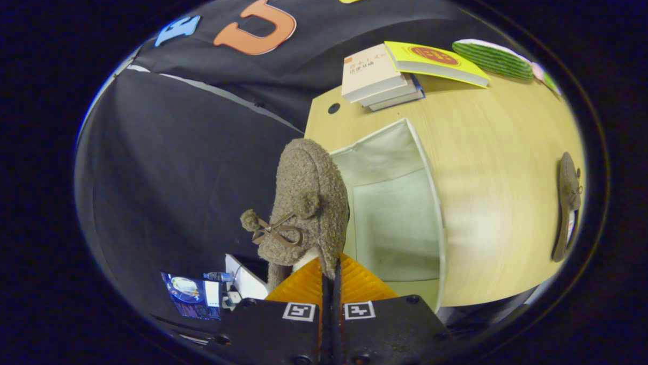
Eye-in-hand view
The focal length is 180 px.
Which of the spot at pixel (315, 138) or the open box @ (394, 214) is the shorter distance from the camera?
The closer one is the open box @ (394, 214).
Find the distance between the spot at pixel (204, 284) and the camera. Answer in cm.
It's roughly 50.6 cm from the lens.
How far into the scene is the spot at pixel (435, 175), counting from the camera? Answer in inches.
The spot at pixel (435, 175) sits about 12.5 in away.
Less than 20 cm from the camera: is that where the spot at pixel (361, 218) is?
No
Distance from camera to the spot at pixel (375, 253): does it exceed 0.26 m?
Yes
